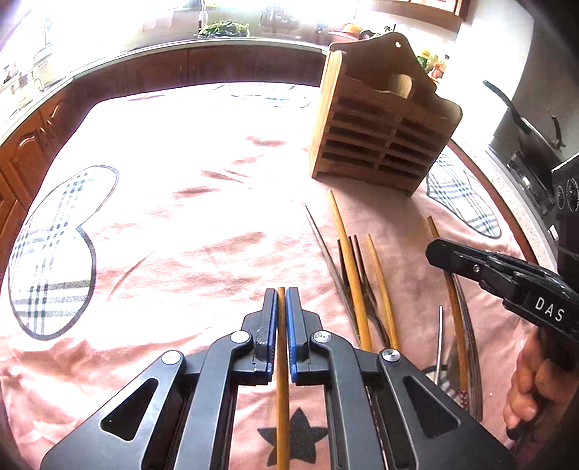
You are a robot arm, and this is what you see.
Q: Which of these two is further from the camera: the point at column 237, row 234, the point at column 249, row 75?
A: The point at column 249, row 75.
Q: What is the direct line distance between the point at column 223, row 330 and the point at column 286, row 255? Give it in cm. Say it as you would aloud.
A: Eight centimetres.
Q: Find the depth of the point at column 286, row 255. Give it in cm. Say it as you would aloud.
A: Seventeen centimetres.
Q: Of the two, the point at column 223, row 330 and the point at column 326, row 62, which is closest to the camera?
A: The point at column 223, row 330.
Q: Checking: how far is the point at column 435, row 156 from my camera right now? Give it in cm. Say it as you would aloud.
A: Twenty centimetres.
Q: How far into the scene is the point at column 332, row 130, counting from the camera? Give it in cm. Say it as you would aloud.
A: Nineteen centimetres.
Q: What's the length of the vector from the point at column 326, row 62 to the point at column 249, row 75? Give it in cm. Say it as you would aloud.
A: One hundred eight centimetres.
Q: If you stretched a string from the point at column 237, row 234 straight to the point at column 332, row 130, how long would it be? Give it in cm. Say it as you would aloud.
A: Thirteen centimetres.
